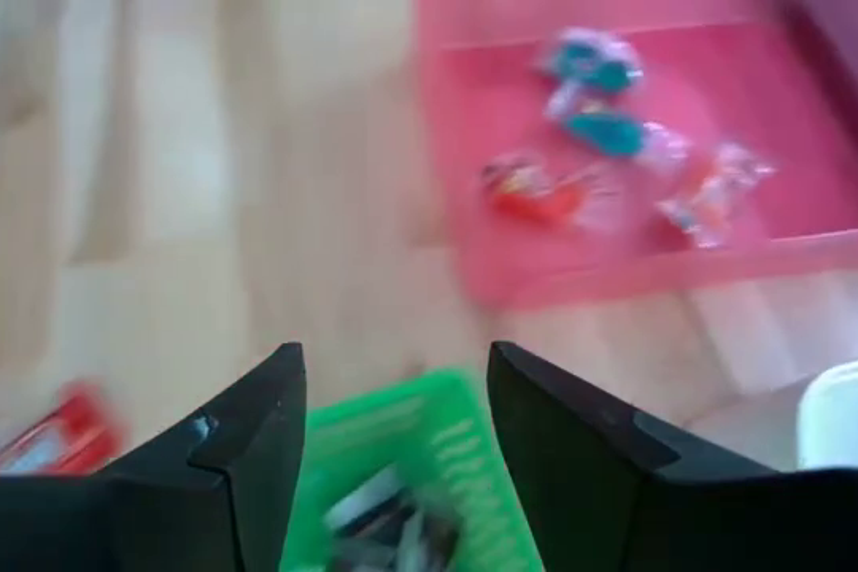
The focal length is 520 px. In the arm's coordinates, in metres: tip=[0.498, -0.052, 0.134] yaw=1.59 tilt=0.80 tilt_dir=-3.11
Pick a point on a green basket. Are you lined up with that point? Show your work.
Green basket: at (415, 426)
Going straight down, the gripper lands at: (390, 450)
Offset right in the image: about 0.010 m
Offset up in the image: about 0.009 m
Image right, in the arm's axes = (cos(yaw), sin(yaw)) = (cos(1.59), sin(1.59)) = (-0.019, 1.000)
Image up, in the arm's axes = (-sin(yaw), cos(yaw)) = (-1.000, -0.019)
Move = offset right * image right + offset up * image up = 0.010 * (-0.019, 1.000) + 0.009 * (-1.000, -0.019) = (-0.009, 0.010) m
Goal = tip + move = (0.498, -0.052) + (-0.009, 0.010) = (0.489, -0.042) m
Length of the move = sqrt((-0.009)^2 + 0.010^2) = 0.013 m
Lined up (within 0.02 m)? 0.013 < 0.02, so yes
